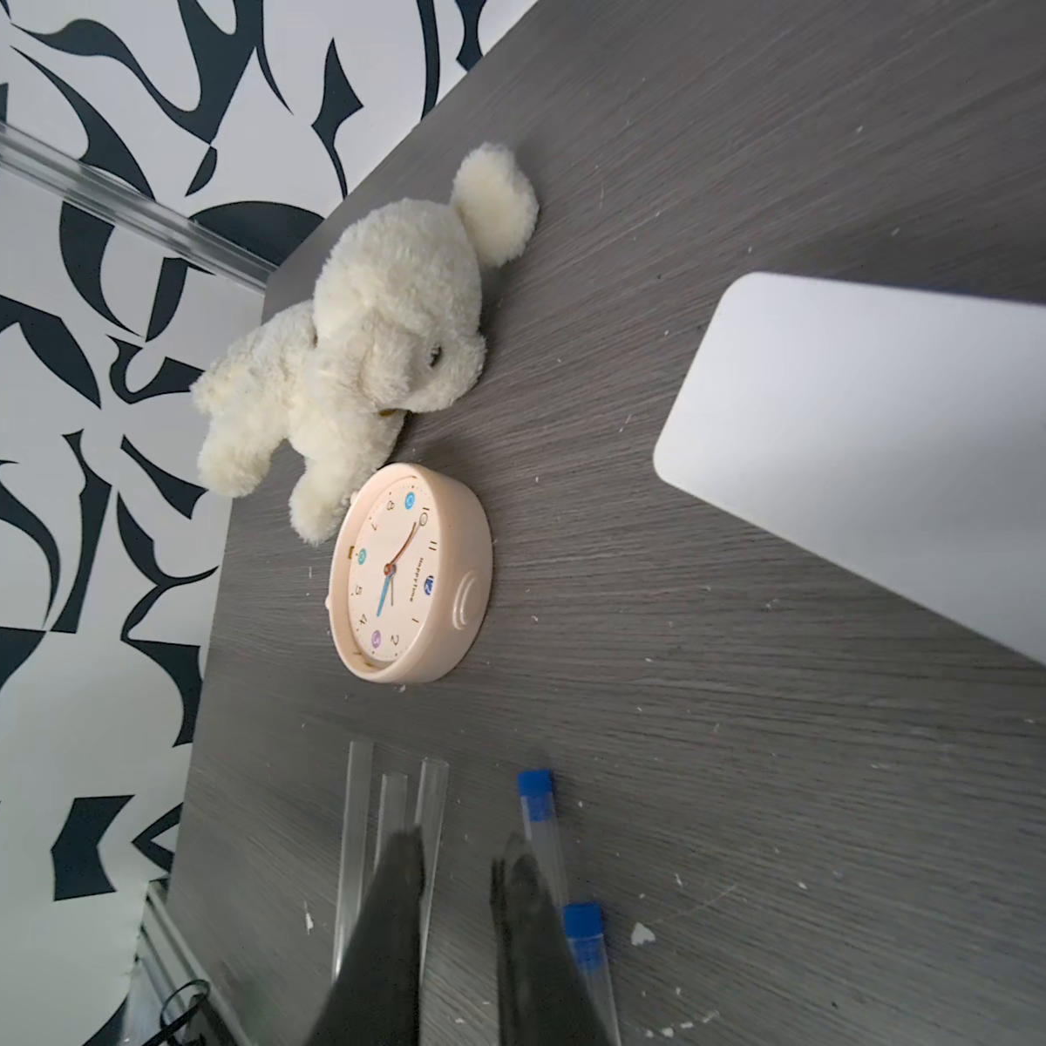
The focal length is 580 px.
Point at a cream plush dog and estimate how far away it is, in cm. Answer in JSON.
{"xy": [367, 354], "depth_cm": 30.8}
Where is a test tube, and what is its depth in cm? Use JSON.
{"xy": [536, 786], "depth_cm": 26.6}
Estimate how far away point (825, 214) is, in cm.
22.6
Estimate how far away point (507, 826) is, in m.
0.29
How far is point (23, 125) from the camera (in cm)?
63.2
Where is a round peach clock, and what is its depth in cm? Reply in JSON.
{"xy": [414, 542], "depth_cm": 33.9}
